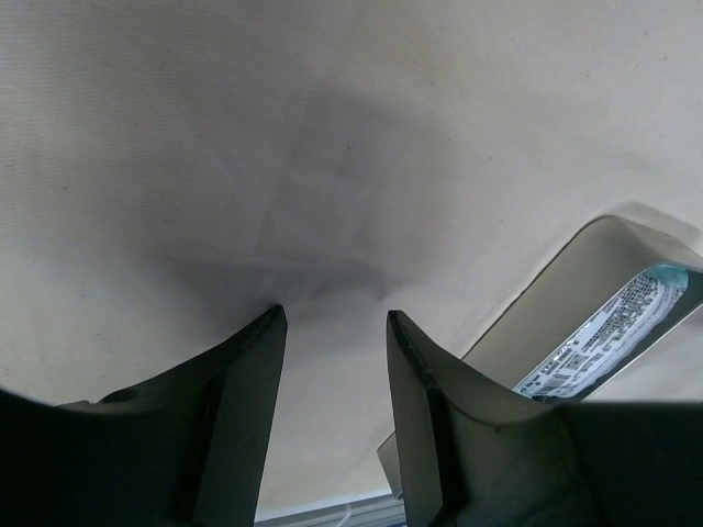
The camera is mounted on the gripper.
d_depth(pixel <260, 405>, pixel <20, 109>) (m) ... 0.035
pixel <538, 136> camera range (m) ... 0.133
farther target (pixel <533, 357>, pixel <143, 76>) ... pixel <533, 357>
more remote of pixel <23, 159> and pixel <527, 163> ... pixel <527, 163>
